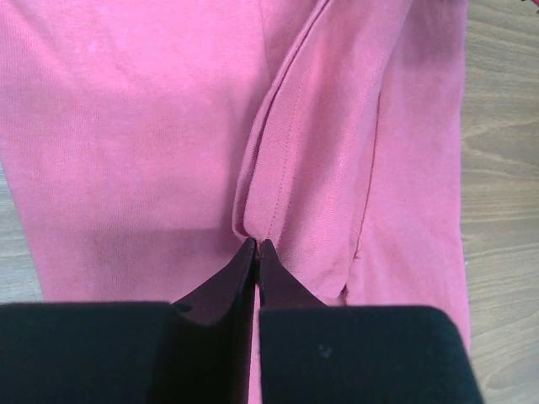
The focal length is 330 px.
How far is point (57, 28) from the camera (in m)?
0.13
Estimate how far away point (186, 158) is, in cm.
15.6
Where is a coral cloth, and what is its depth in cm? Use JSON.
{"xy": [173, 130], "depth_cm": 15.2}
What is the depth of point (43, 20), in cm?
12.5
